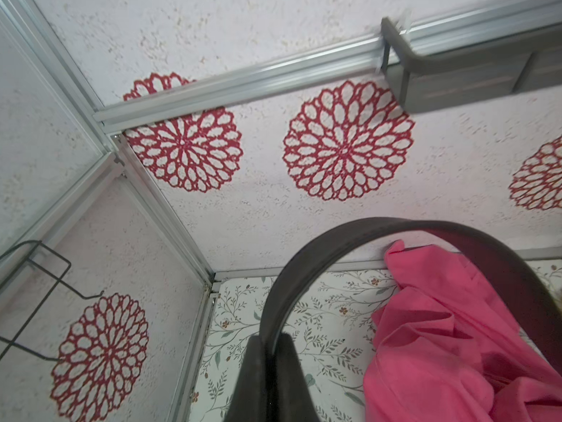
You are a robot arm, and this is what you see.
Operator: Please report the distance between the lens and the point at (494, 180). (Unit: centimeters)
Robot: 42.5 cm.
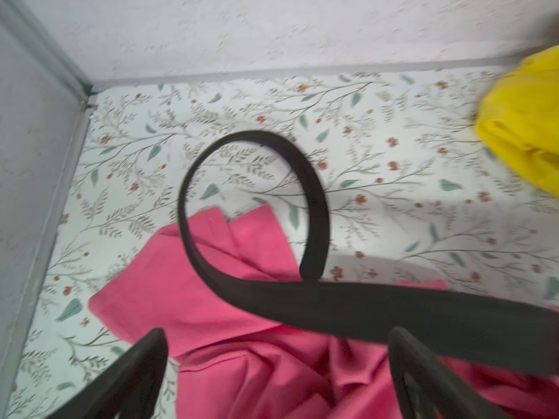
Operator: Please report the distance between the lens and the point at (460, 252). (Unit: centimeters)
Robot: 30.0 cm.
